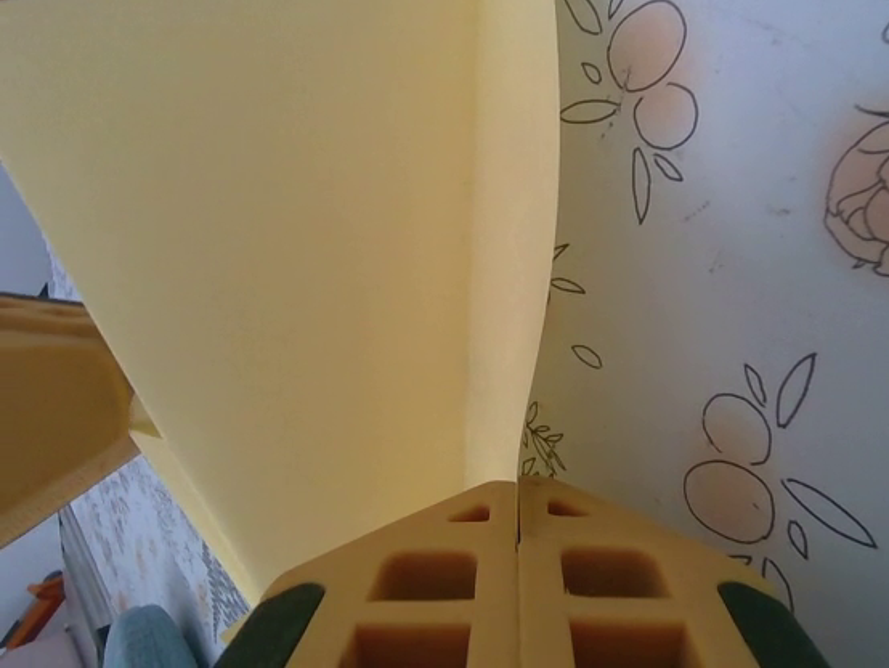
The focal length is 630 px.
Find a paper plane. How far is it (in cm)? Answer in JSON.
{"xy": [289, 187], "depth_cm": 9.0}
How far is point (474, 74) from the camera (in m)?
0.10
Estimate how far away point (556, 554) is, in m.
0.07
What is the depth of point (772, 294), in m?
0.08
